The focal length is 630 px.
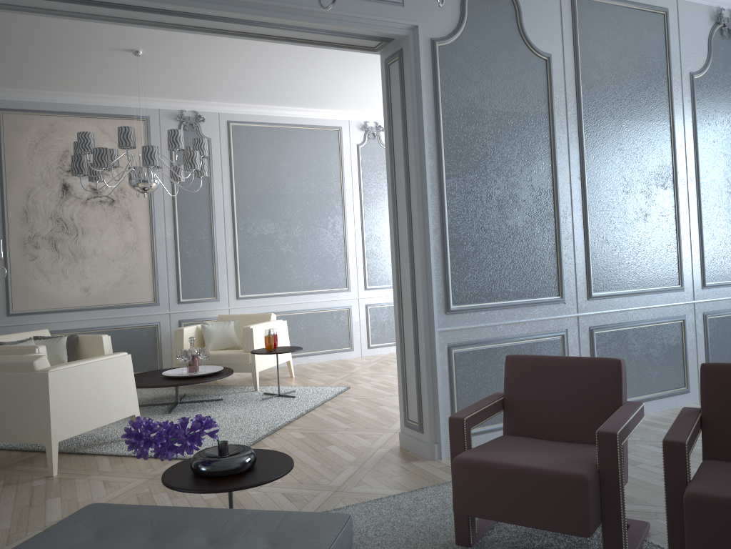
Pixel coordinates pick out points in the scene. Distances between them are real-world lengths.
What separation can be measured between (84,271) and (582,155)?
4.49 m

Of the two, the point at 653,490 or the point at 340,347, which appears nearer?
the point at 653,490

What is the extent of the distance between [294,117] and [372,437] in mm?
4127

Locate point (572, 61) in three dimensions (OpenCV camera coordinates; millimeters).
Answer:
(1223, -1195, 3745)

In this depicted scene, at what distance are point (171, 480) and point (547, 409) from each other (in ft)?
4.50

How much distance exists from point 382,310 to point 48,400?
14.2ft

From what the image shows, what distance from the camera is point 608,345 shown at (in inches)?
150

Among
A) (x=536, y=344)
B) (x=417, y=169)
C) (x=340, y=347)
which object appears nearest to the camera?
(x=417, y=169)

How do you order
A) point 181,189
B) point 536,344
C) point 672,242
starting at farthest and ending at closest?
point 181,189, point 672,242, point 536,344

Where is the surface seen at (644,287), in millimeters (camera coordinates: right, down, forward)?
(1750, 147, 3964)

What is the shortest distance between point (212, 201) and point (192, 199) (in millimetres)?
197

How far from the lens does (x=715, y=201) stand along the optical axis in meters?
4.29

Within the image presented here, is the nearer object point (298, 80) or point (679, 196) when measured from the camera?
point (679, 196)

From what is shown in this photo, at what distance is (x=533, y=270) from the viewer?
357 centimetres

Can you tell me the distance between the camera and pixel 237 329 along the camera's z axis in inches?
235

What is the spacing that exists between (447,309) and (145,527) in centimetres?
198

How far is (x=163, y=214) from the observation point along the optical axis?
6210 millimetres

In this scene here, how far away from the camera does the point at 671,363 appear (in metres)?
4.05

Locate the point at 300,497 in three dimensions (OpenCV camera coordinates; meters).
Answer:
(-0.29, 1.04, 2.82)

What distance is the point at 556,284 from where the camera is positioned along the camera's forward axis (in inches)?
143

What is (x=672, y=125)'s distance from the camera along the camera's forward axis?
4109 millimetres

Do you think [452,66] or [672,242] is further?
[672,242]

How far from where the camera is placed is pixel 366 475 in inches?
121
